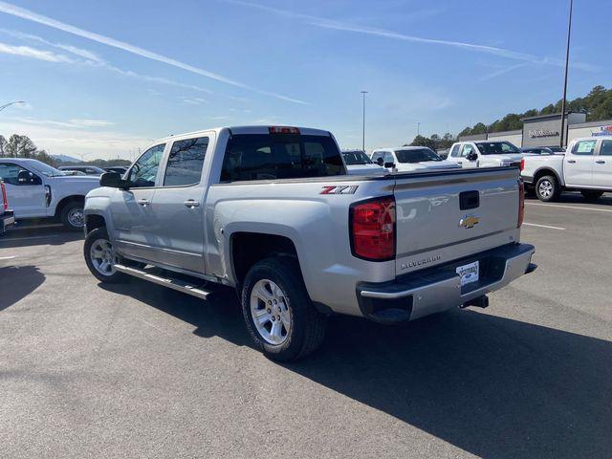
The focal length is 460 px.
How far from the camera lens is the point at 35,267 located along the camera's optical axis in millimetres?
7836

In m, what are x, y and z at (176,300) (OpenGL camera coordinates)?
(-1.61, -0.88, -5.76)

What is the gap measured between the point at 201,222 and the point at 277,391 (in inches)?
70.2

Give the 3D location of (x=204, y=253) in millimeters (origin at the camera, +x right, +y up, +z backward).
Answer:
(-978, -234, -4465)

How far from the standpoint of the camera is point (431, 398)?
327cm

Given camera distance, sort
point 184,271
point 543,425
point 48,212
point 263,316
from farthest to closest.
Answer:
point 48,212 → point 184,271 → point 263,316 → point 543,425

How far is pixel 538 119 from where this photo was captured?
64.6 metres

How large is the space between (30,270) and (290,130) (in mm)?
5404

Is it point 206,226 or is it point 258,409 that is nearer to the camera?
point 258,409

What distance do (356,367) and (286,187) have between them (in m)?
1.56

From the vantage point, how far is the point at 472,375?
141 inches

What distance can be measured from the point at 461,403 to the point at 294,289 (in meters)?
1.43

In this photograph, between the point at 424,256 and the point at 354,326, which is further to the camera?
the point at 354,326

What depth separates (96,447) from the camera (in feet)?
9.29

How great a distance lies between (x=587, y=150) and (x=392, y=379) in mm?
13196

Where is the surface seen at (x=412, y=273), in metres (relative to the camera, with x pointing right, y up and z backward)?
(0.75, -0.31, -3.29)

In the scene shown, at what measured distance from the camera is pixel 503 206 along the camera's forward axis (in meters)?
4.02

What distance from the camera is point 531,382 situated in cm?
342

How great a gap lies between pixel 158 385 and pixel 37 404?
828 mm

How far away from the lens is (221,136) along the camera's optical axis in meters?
4.46

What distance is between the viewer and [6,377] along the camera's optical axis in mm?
3797

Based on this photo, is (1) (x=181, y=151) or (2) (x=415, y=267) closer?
(2) (x=415, y=267)

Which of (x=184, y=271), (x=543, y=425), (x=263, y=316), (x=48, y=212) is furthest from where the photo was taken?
(x=48, y=212)
